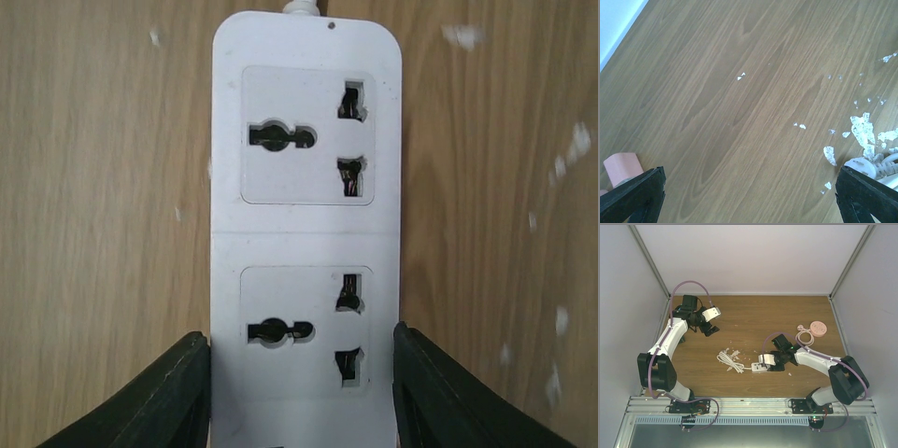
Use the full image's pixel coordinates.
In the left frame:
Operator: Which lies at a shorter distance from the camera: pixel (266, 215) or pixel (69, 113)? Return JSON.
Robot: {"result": "pixel (266, 215)"}
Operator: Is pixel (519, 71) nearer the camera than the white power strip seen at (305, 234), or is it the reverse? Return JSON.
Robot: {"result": "white power strip seen at (305, 234)"}
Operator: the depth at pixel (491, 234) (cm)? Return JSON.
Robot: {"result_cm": 13.1}
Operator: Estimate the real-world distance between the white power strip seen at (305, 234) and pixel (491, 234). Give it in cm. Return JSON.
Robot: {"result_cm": 7.8}
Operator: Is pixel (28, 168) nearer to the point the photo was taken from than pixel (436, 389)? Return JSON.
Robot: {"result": false}
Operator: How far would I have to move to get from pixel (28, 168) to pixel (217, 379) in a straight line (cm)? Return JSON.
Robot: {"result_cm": 8.7}
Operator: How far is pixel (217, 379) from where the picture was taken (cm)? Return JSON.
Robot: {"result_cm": 9.0}
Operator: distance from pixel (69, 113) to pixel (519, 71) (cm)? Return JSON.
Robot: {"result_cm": 15.4}
